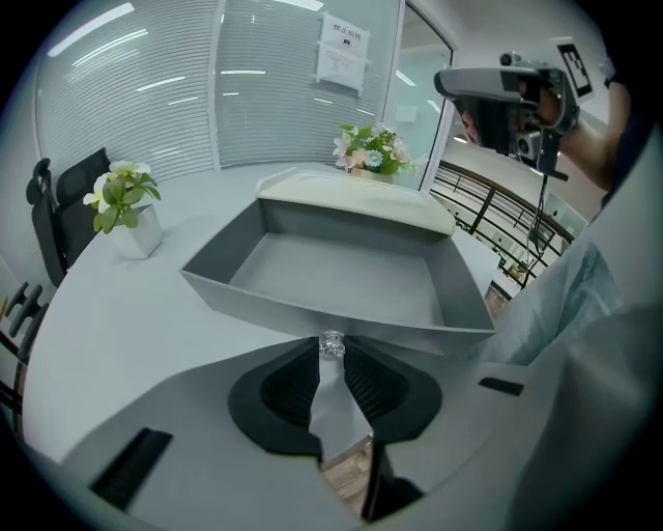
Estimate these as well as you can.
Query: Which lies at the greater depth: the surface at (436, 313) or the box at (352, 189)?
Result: The box at (352, 189)
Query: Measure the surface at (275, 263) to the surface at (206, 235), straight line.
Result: 147 millimeters
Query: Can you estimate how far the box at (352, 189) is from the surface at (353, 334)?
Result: 195 millimeters
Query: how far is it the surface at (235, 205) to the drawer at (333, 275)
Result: 283 millimeters
